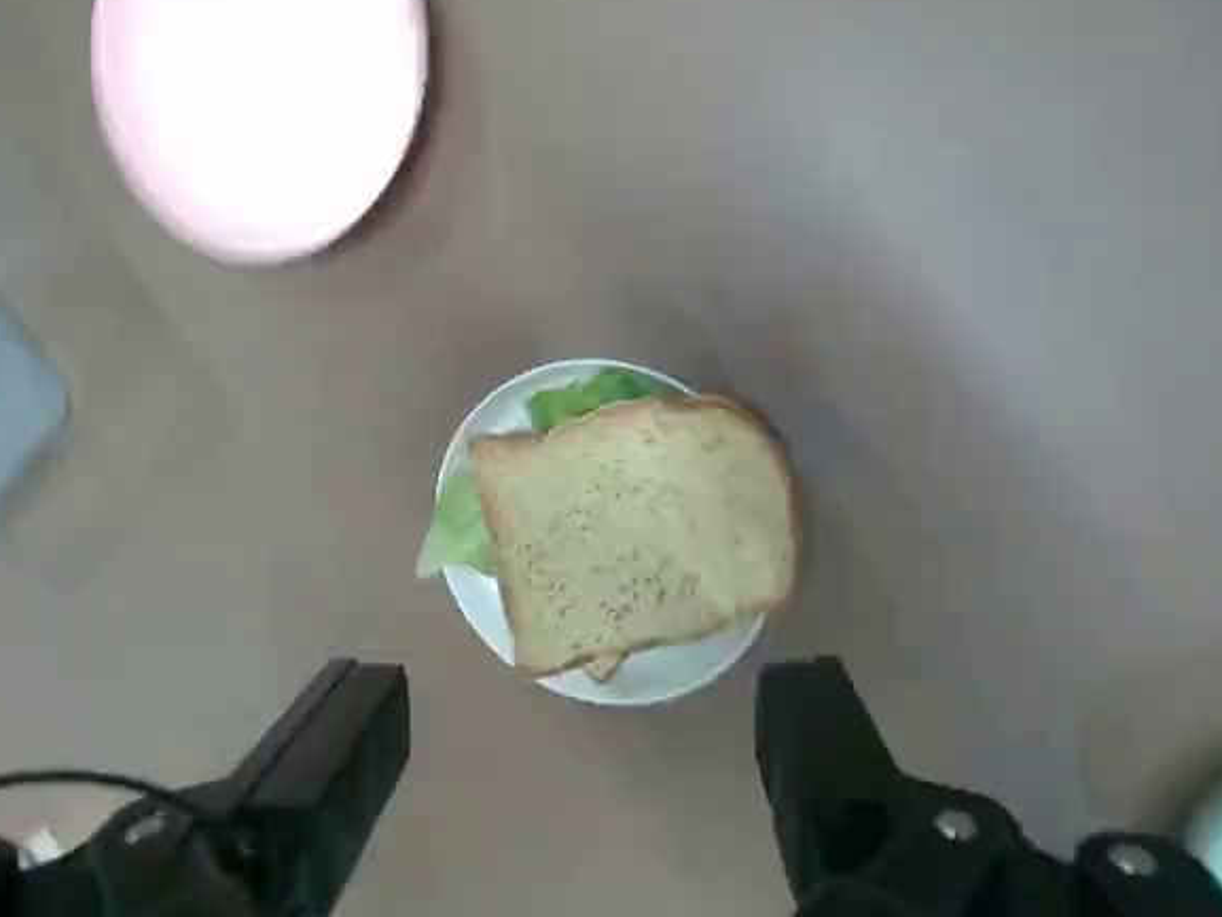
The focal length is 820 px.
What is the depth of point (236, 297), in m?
0.48
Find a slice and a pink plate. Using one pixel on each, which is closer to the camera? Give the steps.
Slice: at (640, 519), depth ≈ 35.8 cm
Pink plate: at (259, 26), depth ≈ 43.4 cm
Compare the depths: 35.8 < 43.4
Closer to the camera: slice
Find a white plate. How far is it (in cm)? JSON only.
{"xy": [659, 674], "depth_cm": 43.1}
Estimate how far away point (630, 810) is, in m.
0.47
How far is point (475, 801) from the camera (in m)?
0.50
